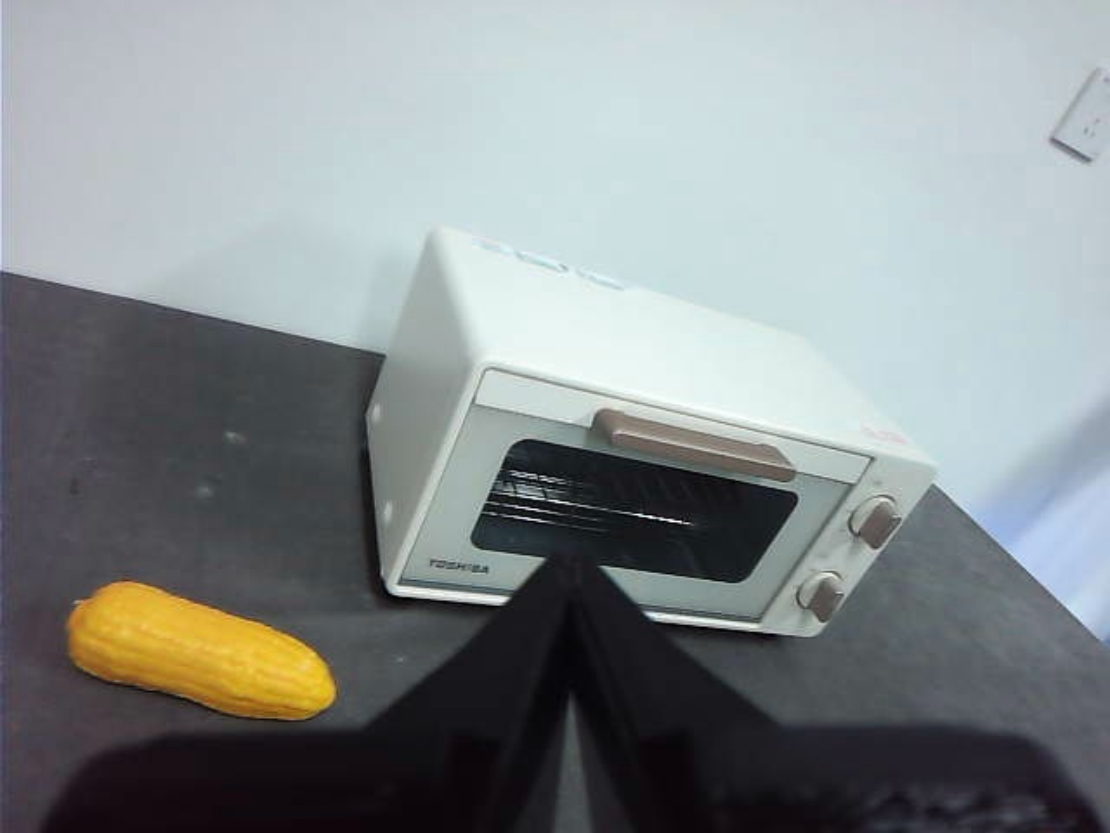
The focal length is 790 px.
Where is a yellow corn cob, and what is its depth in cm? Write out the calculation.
Location: (136, 634)
Endpoints: (69, 617), (333, 689)
Apparent size = √((333 - 69)² + (689 - 617)²) = 274 px
Real size ≈ 13.4 cm
Depth = focal length × real size / apparent size = 790 × 13.4 / 274 = 38.6 cm
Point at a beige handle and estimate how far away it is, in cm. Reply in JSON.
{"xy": [626, 432], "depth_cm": 44.3}
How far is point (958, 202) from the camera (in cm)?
92.0
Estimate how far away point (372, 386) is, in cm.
75.4
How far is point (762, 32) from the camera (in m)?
0.742
